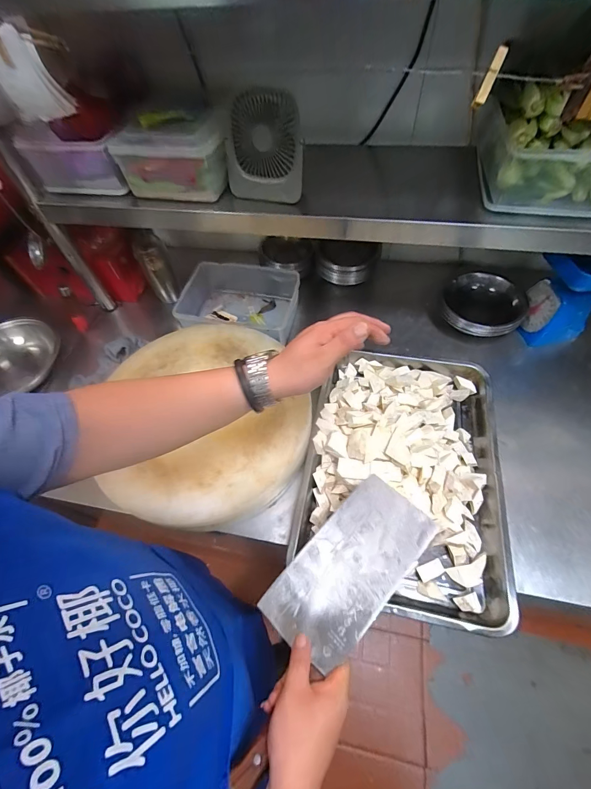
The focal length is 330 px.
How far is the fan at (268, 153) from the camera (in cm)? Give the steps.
Opposite edges: (264, 87), (264, 201)
Physical size ≈ 18.2 cm
Size in the image = 201 - 87 = 114 px
Distance from the camera = focal length · physical size / size in the image = 330 · 18.2 / 114 = 52.7 cm
